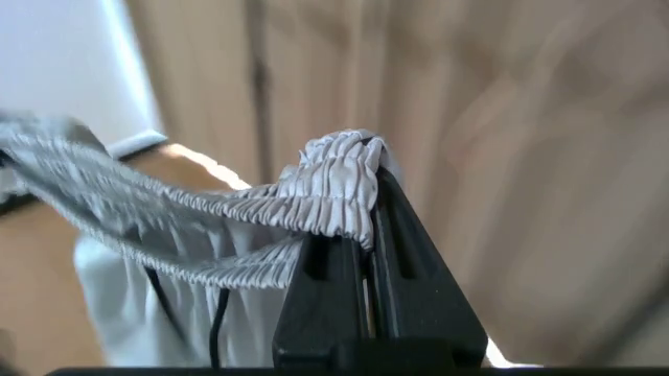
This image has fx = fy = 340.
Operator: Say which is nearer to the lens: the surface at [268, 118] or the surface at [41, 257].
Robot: The surface at [268, 118]
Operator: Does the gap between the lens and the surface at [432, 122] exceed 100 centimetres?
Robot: No
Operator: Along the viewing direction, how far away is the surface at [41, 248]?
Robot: Roughly 132.9 centimetres
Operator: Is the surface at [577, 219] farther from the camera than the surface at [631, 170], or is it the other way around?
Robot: The surface at [577, 219]
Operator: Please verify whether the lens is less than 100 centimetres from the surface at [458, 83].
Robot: Yes
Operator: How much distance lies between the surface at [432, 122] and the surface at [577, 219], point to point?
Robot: Roughly 36.9 centimetres
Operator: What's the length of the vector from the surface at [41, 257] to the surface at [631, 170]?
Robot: Roughly 184.1 centimetres
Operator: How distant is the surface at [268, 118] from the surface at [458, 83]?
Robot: Roughly 59.5 centimetres
